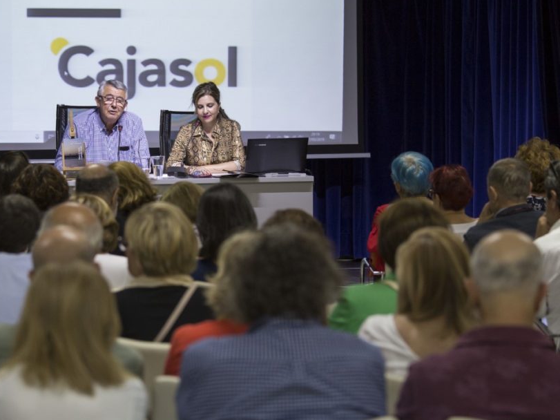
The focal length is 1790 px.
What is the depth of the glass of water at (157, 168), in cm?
1172.9
